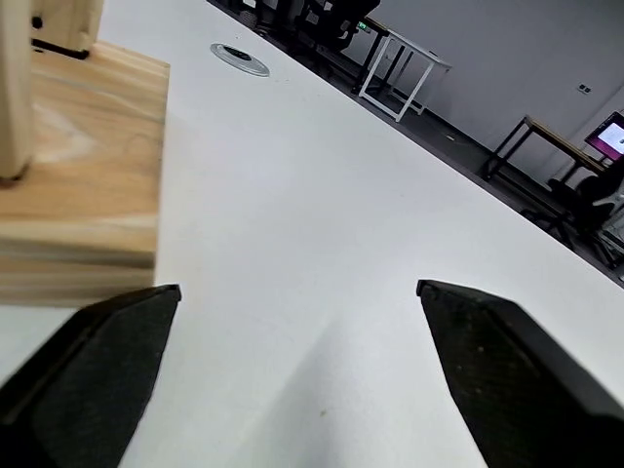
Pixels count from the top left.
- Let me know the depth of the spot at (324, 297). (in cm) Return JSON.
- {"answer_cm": 15.7}
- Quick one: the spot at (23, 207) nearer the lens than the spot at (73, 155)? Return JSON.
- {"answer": true}
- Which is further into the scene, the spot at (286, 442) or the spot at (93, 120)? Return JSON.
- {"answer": "spot at (93, 120)"}
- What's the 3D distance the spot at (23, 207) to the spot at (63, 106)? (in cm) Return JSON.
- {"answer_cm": 6.5}
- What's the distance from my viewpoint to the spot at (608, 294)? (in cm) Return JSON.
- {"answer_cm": 33.0}
